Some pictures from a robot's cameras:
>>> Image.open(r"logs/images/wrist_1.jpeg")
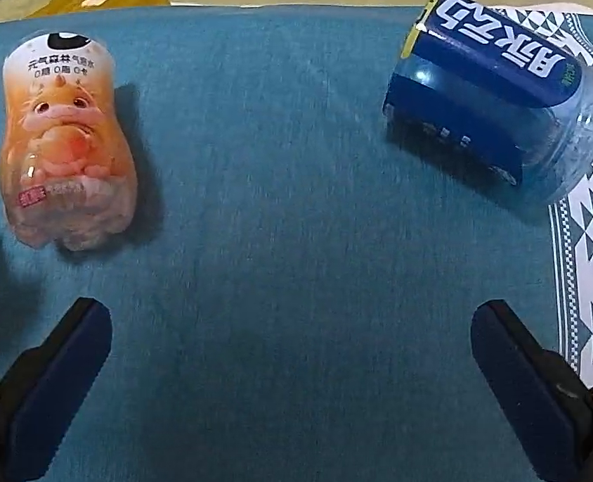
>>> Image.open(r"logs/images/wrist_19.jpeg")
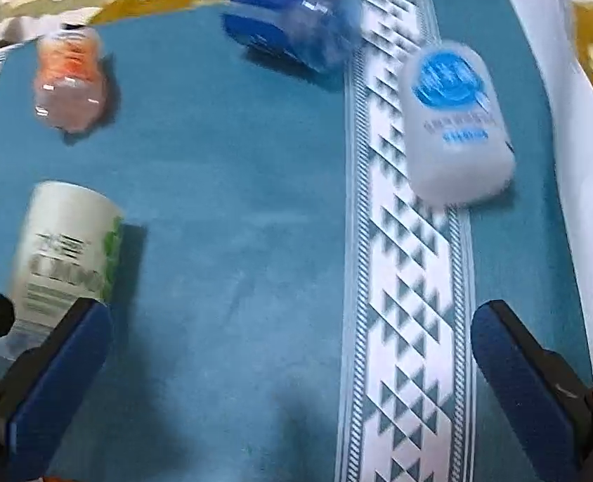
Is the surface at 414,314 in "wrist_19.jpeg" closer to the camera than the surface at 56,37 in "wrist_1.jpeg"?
No
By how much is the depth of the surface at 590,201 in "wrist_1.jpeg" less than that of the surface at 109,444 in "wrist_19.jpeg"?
0.041m
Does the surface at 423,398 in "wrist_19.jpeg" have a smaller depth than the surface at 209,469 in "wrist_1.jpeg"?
No
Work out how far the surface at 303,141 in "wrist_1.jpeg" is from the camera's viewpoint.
0.195m
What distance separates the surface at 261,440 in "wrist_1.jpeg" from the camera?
0.163m
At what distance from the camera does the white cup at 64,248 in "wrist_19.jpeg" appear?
0.211m
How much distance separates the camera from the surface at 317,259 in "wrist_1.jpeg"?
0.181m
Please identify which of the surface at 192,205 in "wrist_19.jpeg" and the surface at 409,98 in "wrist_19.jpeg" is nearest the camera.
The surface at 409,98 in "wrist_19.jpeg"
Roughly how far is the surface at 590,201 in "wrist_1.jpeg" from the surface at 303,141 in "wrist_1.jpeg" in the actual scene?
0.150m
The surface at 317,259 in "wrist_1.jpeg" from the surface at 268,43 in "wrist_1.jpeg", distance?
0.117m
